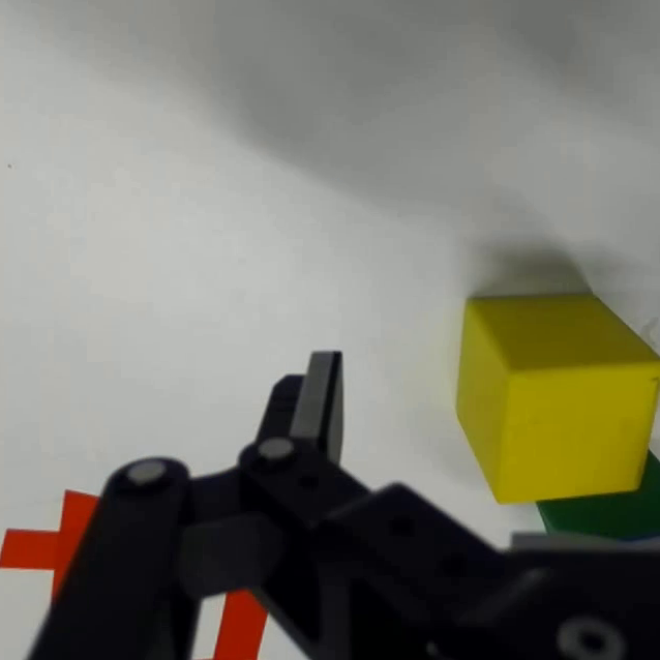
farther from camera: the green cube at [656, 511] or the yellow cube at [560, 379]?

green cube

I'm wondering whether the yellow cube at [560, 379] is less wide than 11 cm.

Yes

